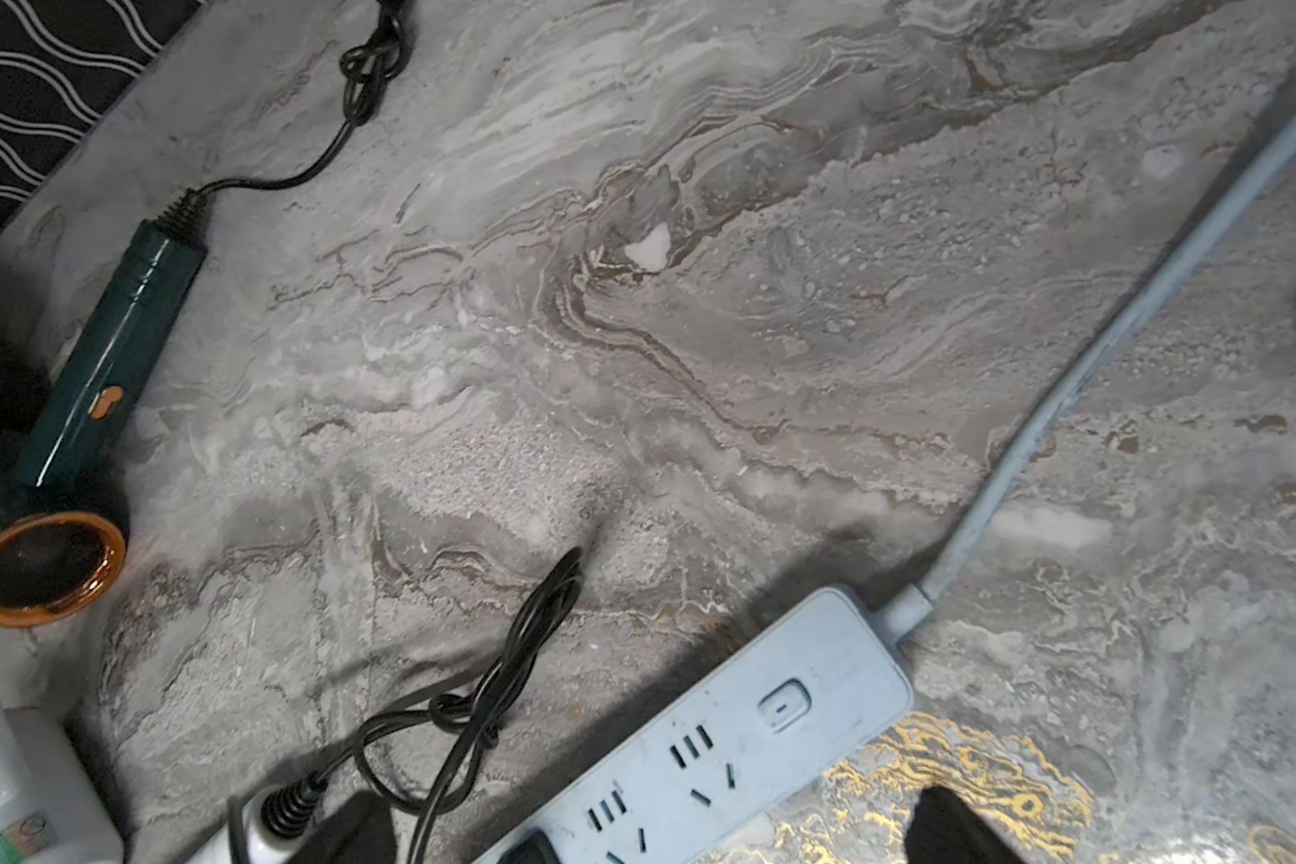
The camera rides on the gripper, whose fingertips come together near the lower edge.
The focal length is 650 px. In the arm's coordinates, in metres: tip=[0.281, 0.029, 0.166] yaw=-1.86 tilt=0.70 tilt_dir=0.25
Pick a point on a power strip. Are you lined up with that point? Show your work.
Power strip: at (822, 697)
Where the gripper would land if lowered vertically: (816, 672)
Gap right in the picture ≈ 0.002 m
Gap up in the picture ≈ -0.007 m
Picture right, in the arm's axes = (cos(yaw), sin(yaw)) = (cos(-1.86), sin(-1.86)) = (-0.285, -0.958)
Picture up, in the arm's axes = (-sin(yaw), cos(yaw)) = (0.958, -0.285)
Move = gap right · picture right + gap up · picture up = 0.002 · (-0.285, -0.958) + (-0.007) · (0.958, -0.285) = (-0.007, 0.000) m
New position = tip + move = (0.281, 0.029) + (-0.007, 0.000) = (0.274, 0.029) m
Length of the move = √((-0.007)² + 0.000²) = 0.007 m
Lined up (within 0.02 m)? 0.007 < 0.02, so yes
